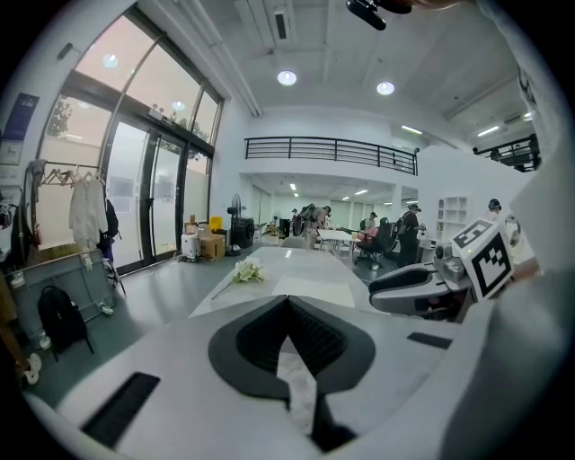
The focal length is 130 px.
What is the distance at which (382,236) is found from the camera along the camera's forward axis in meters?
2.759

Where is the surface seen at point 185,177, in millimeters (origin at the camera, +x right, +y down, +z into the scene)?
(-2191, -1139, 2445)

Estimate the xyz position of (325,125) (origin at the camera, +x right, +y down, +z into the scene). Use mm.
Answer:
(1353, -3630, 3934)

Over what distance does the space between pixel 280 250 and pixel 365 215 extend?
7.740 meters

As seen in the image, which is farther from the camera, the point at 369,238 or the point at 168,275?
the point at 369,238

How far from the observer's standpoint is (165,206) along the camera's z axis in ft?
6.864

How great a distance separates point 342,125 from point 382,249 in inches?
167.72

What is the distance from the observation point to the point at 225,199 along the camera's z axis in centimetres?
365.6

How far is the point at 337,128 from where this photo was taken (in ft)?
12.772

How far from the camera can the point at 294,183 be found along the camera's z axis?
594.4 centimetres

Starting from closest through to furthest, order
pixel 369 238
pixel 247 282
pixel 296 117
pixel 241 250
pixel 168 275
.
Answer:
pixel 247 282, pixel 168 275, pixel 369 238, pixel 241 250, pixel 296 117

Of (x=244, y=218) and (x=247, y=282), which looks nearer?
(x=247, y=282)

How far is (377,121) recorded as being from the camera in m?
3.672

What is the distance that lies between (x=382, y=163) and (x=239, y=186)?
16.387 feet

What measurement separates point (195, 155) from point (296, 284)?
3.641 metres

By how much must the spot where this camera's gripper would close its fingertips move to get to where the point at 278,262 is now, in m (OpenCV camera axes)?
(-0.062, 0.157, 0.739)

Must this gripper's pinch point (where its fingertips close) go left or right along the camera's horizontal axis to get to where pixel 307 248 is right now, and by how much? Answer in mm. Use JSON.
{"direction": "right", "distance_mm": 221}

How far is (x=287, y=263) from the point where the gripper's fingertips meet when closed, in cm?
76.0

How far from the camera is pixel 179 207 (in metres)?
2.394

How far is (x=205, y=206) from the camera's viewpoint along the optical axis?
3.274 metres

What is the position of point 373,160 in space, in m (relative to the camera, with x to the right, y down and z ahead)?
(2.916, -2.344, 3.831)

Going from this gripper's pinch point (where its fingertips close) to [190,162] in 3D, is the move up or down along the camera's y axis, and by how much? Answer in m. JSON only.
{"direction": "up", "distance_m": 1.602}

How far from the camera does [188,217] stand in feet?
8.915

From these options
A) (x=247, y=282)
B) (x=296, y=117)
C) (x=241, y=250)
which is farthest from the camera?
(x=296, y=117)

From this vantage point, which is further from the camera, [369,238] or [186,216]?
[369,238]

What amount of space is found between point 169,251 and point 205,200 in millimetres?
1576

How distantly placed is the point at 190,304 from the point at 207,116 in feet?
13.912
